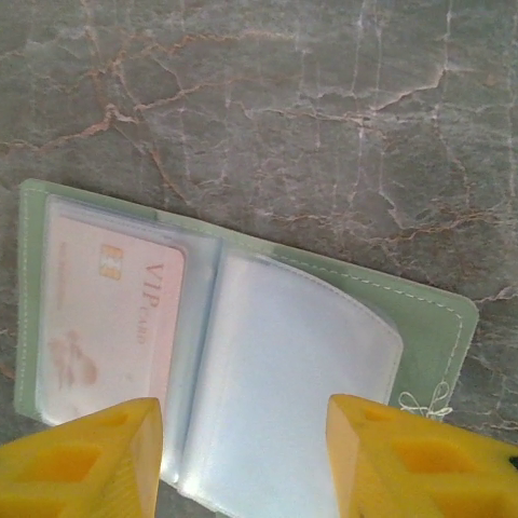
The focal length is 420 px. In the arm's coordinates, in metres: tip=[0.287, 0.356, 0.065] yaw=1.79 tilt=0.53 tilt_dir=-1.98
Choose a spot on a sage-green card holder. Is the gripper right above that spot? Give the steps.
Sage-green card holder: at (431, 313)
Going straight down, the gripper lands at: (295, 355)
Gap right in the picture ~ 0.036 m
Gap up in the picture ~ 0.015 m
Picture right, in the arm's axes = (cos(yaw), sin(yaw)) = (cos(1.79), sin(1.79)) = (-0.217, 0.976)
Picture up, in the arm's axes = (-sin(yaw), cos(yaw)) = (-0.976, -0.217)
Move = gap right * picture right + gap up * picture up = 0.036 * (-0.217, 0.976) + 0.015 * (-0.976, -0.217) = (-0.022, 0.032) m
Target = tip + move = (0.287, 0.356) + (-0.022, 0.032) = (0.265, 0.388) m
Length of the move = sqrt((-0.022)**2 + 0.032**2) = 0.039 m
Lined up (within 0.02 m)? 0.039 >= 0.02, so no
